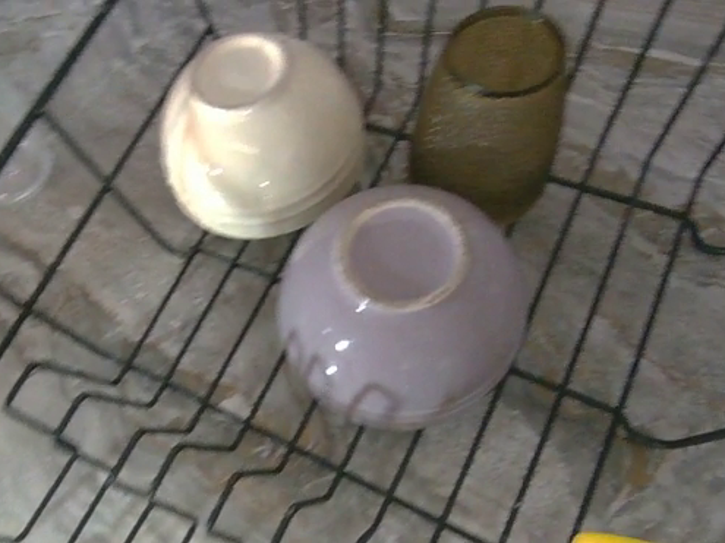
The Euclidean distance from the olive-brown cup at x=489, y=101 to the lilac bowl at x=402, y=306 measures 3.7 inches.
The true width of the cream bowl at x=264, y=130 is 4.2 inches.
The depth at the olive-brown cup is 9.0 inches.
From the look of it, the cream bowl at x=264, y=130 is 10.6 inches from the camera.
